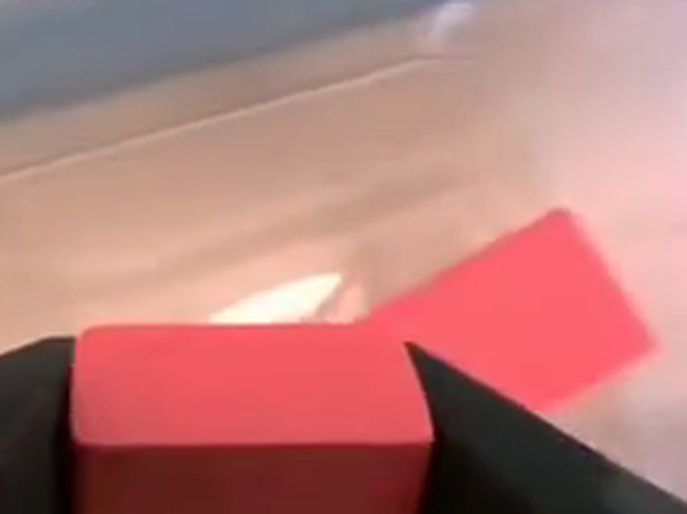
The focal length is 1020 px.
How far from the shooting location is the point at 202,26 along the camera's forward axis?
0.200 m

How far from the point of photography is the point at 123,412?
8.4cm

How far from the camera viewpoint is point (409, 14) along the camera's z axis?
0.223 metres

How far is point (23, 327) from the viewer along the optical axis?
0.675 ft

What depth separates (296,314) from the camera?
21.5cm

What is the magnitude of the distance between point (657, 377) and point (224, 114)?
0.103 metres

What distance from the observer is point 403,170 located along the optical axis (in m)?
0.222

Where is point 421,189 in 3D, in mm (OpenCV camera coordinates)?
(15, -14, 222)

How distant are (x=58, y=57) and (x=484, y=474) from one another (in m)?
0.143

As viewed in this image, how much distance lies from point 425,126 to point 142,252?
66 mm

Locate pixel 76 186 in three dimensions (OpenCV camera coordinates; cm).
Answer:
(-5.7, -1.5, 21.2)

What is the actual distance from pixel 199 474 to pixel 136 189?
13.7cm

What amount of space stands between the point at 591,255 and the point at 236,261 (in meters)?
0.070

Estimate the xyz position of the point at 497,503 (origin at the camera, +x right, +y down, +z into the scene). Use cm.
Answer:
(1.0, 1.8, 7.8)

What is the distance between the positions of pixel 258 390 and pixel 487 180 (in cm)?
14.3

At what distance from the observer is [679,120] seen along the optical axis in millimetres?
232

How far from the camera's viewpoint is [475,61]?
228mm

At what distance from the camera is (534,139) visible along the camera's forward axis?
22.7 centimetres
